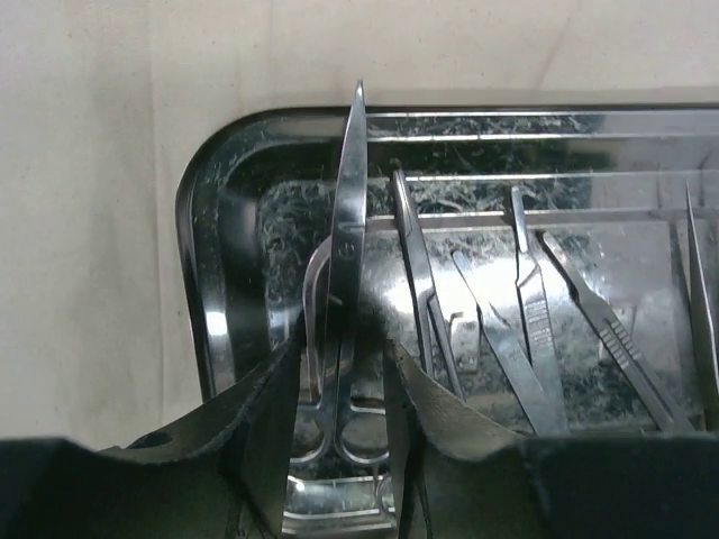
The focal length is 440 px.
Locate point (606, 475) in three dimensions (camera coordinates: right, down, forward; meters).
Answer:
(0.018, 0.015, 0.032)

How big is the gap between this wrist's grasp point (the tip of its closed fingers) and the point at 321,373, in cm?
1.7

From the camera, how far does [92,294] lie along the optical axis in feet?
0.470

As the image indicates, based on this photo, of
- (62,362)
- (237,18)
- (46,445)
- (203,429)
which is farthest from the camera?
(62,362)

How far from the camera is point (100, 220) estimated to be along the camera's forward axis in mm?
137

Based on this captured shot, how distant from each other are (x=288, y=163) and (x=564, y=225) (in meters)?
0.096

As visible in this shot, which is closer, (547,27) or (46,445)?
(46,445)

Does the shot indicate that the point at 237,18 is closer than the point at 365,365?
Yes

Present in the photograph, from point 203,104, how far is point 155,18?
2.6 cm

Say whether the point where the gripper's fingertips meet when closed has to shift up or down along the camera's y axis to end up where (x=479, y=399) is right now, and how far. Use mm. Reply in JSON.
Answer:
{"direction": "down", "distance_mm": 24}

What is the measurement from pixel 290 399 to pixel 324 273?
45mm

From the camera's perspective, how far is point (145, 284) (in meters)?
0.144

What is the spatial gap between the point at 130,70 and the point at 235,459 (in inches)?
4.56

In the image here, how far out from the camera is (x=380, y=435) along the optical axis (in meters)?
0.168

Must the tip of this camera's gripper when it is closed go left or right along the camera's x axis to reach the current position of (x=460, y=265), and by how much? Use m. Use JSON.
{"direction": "right", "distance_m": 0.040}

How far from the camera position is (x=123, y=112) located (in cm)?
12.9

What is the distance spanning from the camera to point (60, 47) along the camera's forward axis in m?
0.123

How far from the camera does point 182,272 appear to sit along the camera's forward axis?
0.459 feet

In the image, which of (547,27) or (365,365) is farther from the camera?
(365,365)

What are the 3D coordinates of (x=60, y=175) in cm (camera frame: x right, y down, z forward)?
(-9.4, -3.0, 13.2)

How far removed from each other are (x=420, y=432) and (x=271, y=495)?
0.041 meters

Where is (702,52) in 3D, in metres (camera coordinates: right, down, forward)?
(0.108, -0.071, 0.139)

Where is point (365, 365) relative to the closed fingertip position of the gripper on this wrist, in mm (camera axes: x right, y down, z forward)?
(8, 9, 11)

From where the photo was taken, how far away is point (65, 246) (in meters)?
0.138

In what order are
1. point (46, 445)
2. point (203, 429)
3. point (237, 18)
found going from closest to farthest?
point (46, 445) < point (203, 429) < point (237, 18)

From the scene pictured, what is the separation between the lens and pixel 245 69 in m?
0.128

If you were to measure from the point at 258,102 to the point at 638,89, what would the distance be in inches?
4.77
